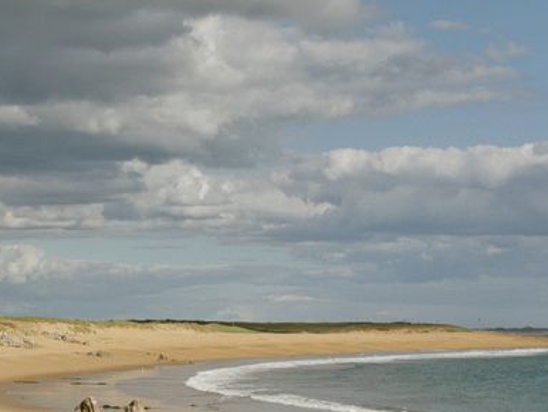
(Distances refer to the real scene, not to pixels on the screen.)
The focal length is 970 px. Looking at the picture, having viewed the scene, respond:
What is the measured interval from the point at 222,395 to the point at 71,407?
415 inches

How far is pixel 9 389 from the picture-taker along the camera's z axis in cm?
5481

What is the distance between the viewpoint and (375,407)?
163ft

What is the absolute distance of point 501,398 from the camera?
193 ft

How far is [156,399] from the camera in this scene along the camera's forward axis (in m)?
50.8

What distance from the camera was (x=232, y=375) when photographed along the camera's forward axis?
2893 inches

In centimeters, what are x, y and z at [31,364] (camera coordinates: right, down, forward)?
(-1956, 1280, 7703)

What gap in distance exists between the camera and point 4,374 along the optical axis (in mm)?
66220

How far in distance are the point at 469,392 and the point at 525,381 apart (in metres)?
14.6

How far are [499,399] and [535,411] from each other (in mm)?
6834

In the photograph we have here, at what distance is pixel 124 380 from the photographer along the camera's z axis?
65830mm

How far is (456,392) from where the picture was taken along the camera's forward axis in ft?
205

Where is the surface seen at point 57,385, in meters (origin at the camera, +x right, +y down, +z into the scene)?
(-13.44, 11.16, 59.25)

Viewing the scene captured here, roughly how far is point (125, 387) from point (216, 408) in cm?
1430

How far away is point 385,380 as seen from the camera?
240 ft

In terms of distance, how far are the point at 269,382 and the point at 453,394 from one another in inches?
497

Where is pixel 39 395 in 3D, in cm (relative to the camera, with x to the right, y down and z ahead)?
(-1282, 1035, 5199)

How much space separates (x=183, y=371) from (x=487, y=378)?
24.4m
